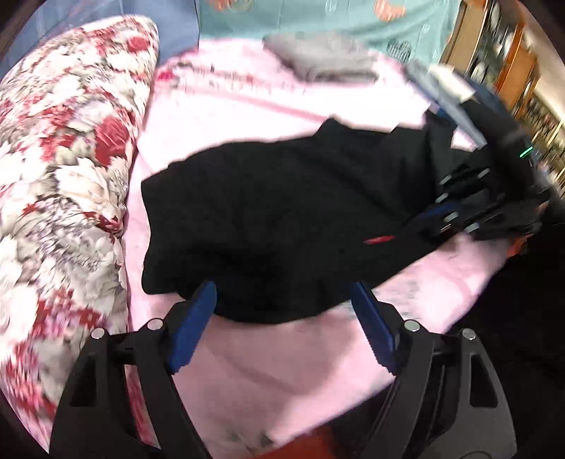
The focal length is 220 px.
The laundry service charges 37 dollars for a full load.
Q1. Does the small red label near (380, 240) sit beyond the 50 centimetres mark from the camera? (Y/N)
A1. N

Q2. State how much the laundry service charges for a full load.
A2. The laundry service charges 37 dollars for a full load.

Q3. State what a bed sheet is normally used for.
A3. A bed sheet is normally used to cover a mattress so that someone can sleep on it comfortably.

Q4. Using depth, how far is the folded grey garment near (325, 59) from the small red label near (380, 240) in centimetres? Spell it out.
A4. forty-one centimetres

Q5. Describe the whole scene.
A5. A dark piece of fabric is spread across a light-coloured bed sheet, with floral-patterned bedding on the left and a folded cloth further back. A gripper reaches in from the bottom of the view, and another dark mechanical device is at the right.

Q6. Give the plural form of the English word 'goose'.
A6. The plural of 'goose' is 'geese'.

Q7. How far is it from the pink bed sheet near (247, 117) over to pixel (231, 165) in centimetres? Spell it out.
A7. fourteen centimetres

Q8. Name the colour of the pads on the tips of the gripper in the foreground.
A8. Blue

